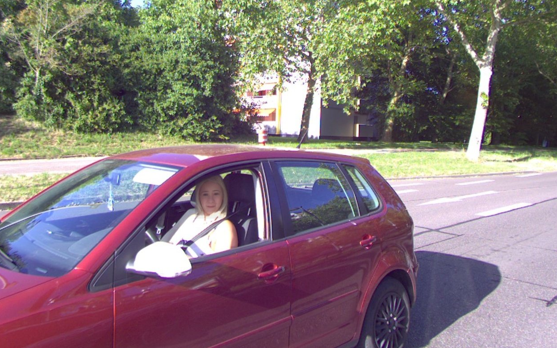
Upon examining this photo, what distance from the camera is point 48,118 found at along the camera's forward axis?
17.9 meters

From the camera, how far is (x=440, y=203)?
11.2 m

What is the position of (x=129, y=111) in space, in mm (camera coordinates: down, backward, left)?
(-3025, -21623, 7590)

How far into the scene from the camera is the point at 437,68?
1668 inches

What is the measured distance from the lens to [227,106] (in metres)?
23.5

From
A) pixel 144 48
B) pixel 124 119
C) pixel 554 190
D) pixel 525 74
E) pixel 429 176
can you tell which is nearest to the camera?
pixel 554 190

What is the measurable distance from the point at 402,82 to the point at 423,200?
27.0 m

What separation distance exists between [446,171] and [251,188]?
16492 mm

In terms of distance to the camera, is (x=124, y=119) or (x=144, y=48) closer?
(x=124, y=119)

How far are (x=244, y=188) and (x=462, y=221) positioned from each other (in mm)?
6059

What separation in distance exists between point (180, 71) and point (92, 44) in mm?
4409

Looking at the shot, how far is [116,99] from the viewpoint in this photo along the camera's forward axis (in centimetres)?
2010

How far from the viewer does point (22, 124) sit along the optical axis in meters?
17.3

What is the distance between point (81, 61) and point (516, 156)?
82.7 feet

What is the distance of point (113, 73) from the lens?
20535mm

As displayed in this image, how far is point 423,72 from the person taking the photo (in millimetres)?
42358

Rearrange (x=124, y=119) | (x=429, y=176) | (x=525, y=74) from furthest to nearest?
(x=525, y=74), (x=124, y=119), (x=429, y=176)

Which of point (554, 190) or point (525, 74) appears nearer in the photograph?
point (554, 190)

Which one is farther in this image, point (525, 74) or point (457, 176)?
point (525, 74)

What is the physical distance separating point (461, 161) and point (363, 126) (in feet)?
97.1

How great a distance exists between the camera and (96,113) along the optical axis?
63.1 feet

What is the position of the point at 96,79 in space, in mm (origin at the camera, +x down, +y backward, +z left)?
(-4146, -19289, 8369)

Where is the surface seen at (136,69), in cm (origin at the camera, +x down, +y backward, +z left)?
(-495, -2088, 702)
